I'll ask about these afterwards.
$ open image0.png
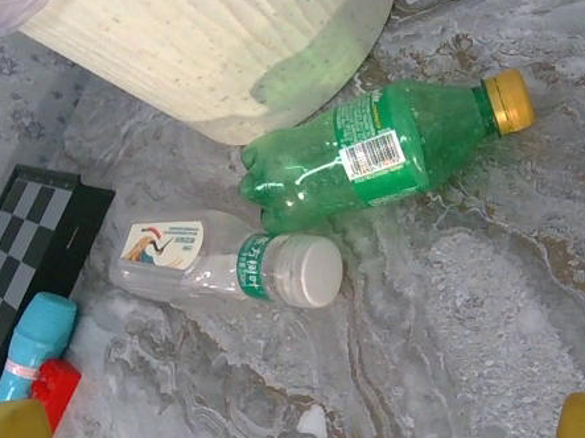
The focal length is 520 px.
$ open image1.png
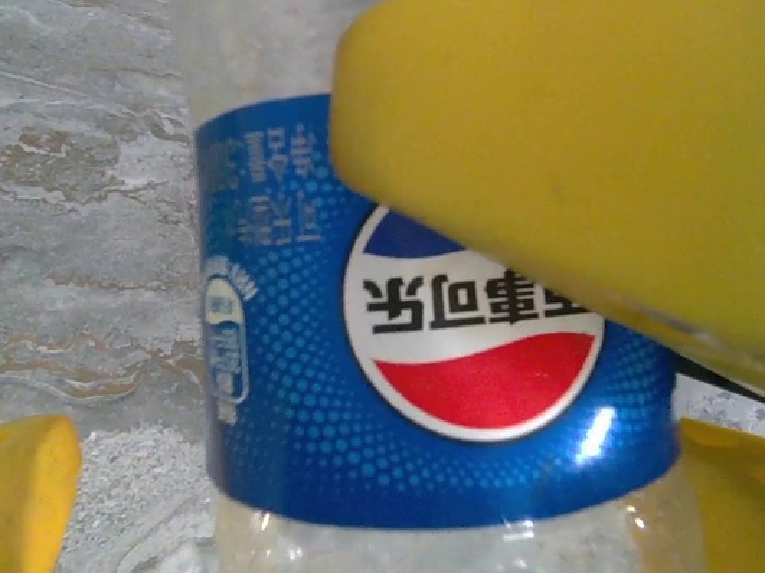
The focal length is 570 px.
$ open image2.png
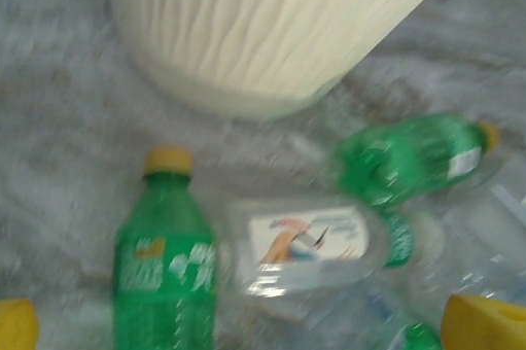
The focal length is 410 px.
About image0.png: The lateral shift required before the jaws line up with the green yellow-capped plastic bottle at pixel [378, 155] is 1.5 inches to the right.
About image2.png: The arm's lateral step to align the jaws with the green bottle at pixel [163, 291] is 1.5 inches to the left.
